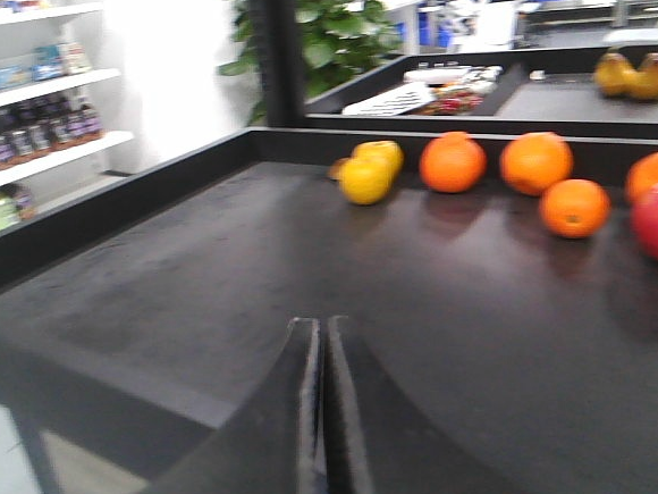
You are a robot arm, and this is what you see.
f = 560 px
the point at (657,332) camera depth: 55 centimeters
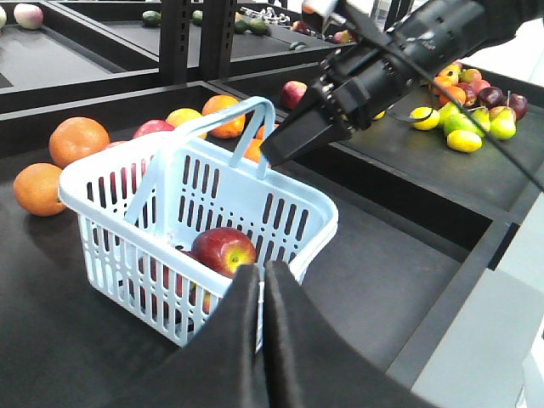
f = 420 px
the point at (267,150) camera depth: 38 centimeters
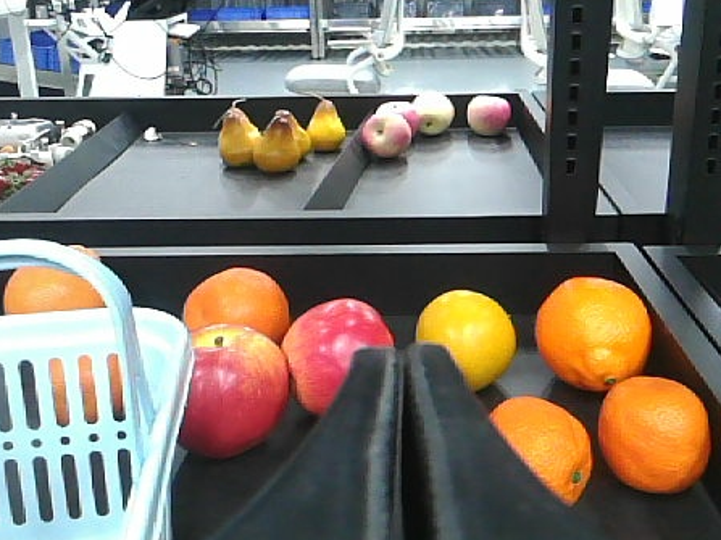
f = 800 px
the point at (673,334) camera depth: 62 centimeters
